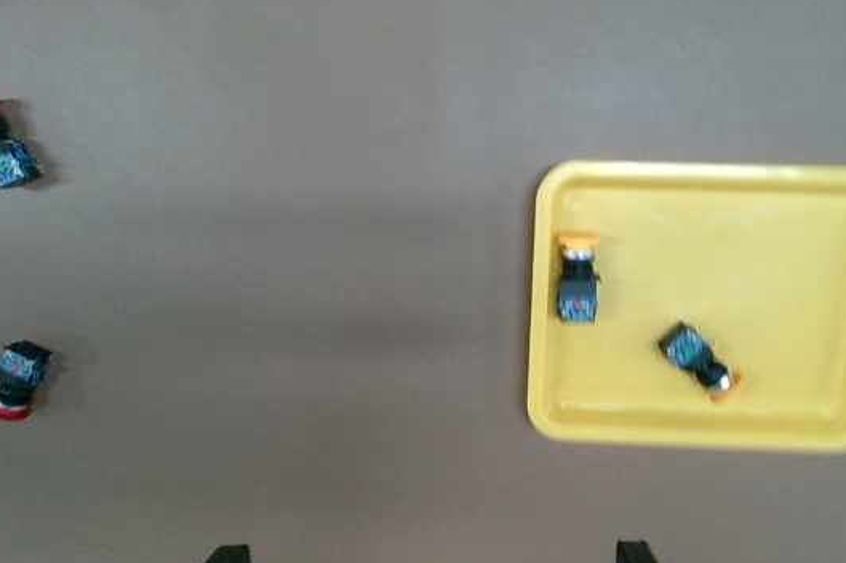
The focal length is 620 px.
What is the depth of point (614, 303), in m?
0.596
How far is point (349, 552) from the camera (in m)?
0.691
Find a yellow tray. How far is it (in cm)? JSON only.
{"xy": [786, 261], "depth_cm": 57.4}
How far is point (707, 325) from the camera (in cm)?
59.5
